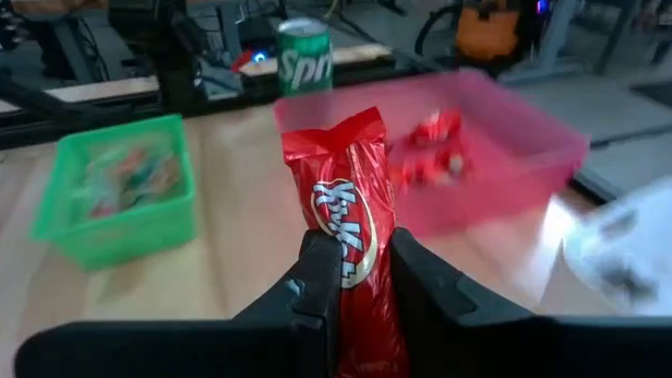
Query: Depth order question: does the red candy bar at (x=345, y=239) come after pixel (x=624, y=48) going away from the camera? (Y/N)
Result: N
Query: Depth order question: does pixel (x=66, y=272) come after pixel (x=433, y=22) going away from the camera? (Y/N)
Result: N
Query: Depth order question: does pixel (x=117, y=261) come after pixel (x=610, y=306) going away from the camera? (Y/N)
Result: Y
